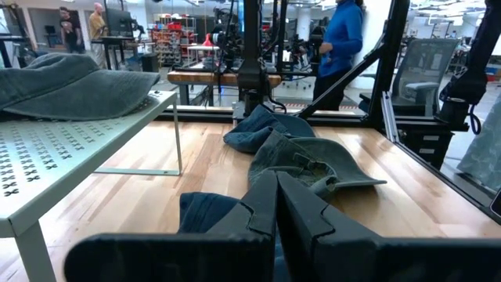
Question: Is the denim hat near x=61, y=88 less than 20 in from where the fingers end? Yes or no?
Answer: Yes.

